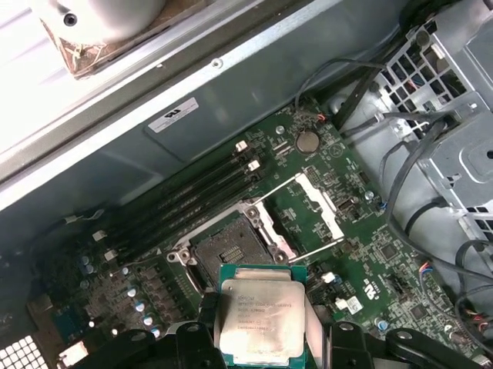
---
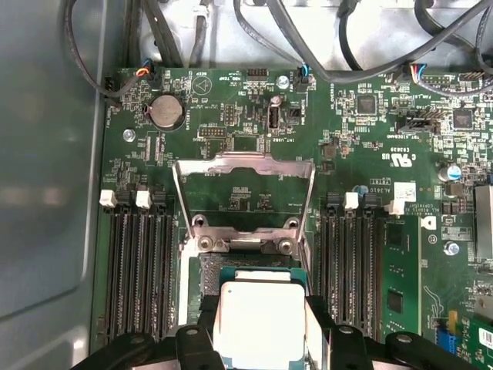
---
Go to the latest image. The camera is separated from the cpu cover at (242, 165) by 0.19 metres.
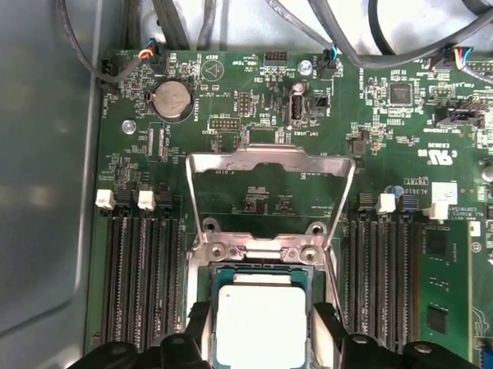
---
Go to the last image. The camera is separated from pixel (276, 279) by 0.16 metres.
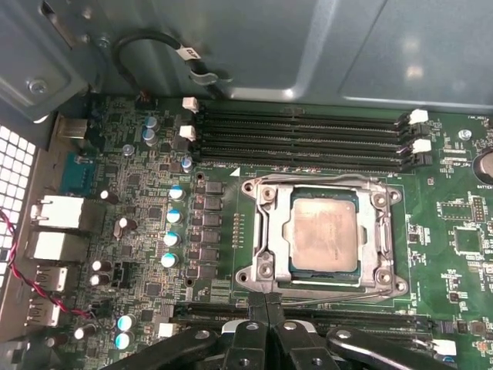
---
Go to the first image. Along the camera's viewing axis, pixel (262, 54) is 0.17 metres out.
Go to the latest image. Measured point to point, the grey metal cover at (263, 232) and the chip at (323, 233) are 0.04 metres apart.
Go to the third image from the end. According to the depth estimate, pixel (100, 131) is 0.19 metres from the camera.
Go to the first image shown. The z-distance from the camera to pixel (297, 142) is 0.28 metres.
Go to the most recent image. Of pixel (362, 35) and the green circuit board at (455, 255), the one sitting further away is the green circuit board at (455, 255).
